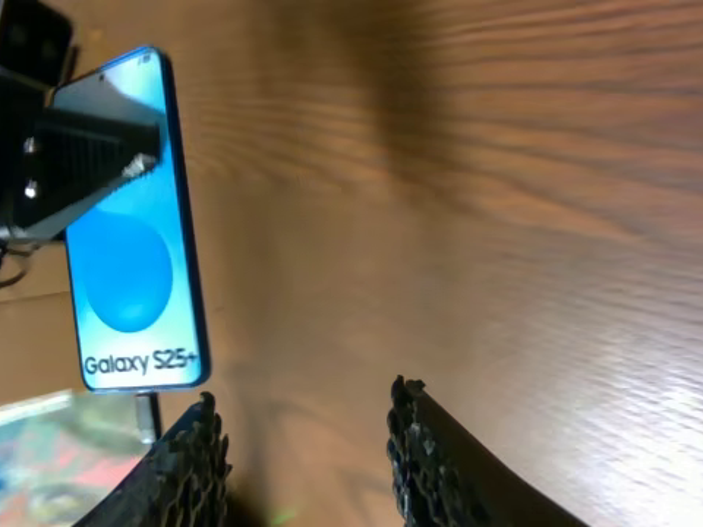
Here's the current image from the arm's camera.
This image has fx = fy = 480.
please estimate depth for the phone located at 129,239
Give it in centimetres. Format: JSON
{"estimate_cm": 22.6}
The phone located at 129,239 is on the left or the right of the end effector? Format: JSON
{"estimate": "left"}
